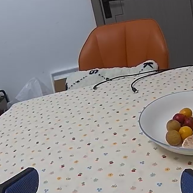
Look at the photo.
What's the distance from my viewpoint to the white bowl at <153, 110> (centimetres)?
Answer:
43.0 centimetres
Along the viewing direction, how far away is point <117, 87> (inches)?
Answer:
27.1 inches
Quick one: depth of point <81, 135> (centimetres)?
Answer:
47.0 centimetres
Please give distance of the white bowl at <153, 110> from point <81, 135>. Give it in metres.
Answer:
0.158 metres
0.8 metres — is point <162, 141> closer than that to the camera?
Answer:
yes
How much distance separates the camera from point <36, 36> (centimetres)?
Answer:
188.4 centimetres
